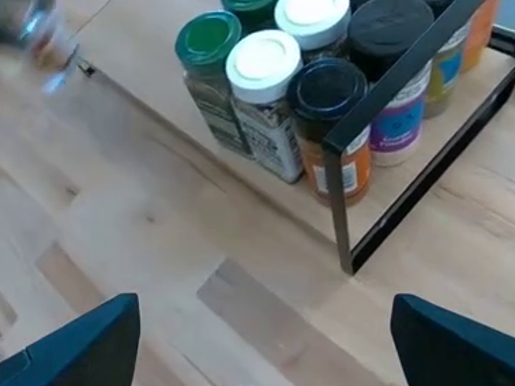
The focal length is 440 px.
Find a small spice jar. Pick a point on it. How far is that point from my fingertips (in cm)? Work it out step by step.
Where the fingertips would meet: pixel (269, 312), depth ≈ 10.9 cm
Small spice jar: pixel (307, 23), depth ≈ 25.8 cm
Ahead = object depth - fingertip depth = 25.8 - 10.9 = 14.9 cm
Right of the fingertips ≈ 3.7 cm
Down from the fingertips ≈ -14.4 cm
Straight-line distance = sqrt(ahead^2 + right^2 + down^2) = sqrt(14.9^2 + 3.7^2 + (-14.4)^2) = 21.0 cm
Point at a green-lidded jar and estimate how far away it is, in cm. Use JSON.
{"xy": [210, 34], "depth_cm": 28.0}
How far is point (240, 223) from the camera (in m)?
0.39
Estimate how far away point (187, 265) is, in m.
0.39
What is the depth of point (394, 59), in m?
0.23
